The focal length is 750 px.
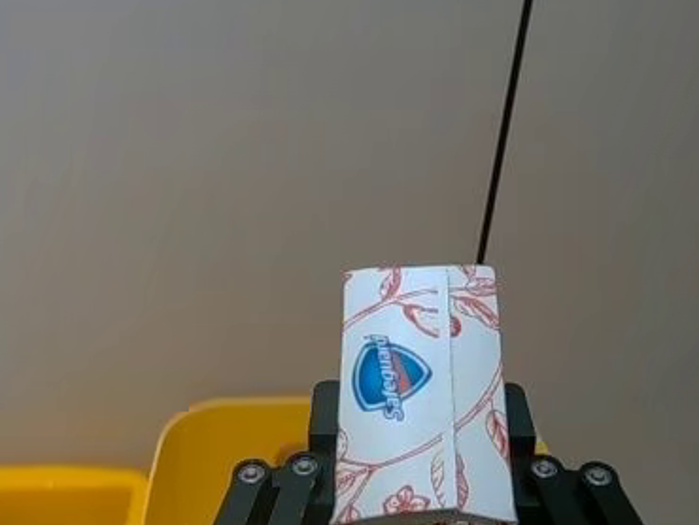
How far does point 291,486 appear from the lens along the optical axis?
0.147 m

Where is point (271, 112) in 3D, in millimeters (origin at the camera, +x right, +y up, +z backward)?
(-35, 67, -332)

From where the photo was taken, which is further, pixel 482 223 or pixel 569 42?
pixel 482 223

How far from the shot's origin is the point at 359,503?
0.142 metres

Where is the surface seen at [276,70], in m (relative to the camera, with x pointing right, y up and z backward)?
(-0.031, 0.083, -0.323)

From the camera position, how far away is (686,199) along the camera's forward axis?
0.367 metres

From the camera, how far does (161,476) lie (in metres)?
0.371

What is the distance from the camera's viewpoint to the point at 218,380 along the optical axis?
1.324 ft

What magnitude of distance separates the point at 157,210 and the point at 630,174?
22.8 cm

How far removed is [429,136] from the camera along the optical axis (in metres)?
0.344

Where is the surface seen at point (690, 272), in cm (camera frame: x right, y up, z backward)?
(18.2, -0.6, -39.0)

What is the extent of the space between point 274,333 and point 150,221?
8.7 centimetres

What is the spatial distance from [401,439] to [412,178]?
0.221 m

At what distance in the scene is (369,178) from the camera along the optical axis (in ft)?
1.155

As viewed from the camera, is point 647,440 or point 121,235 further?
point 647,440

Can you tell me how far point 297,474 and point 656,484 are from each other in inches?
15.39

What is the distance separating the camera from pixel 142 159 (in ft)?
1.111

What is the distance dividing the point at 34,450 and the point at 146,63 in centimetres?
23.2

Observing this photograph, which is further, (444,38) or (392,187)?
(392,187)

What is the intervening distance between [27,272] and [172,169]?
0.091m

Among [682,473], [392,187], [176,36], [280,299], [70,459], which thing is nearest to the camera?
[176,36]

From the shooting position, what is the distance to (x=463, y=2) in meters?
0.315

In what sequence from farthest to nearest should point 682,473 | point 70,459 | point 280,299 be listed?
1. point 682,473
2. point 70,459
3. point 280,299
